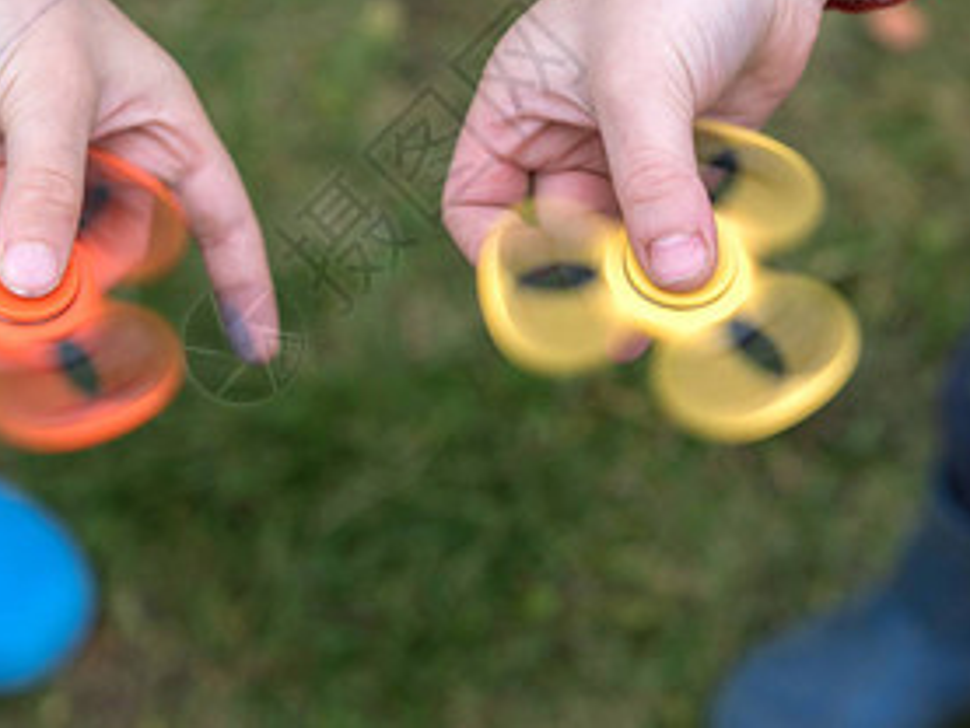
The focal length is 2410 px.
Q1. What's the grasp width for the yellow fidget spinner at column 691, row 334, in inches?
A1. 3.1 in

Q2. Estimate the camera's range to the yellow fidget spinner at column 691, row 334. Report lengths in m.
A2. 0.473 m

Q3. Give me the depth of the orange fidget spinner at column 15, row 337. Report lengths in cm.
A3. 47.0 cm

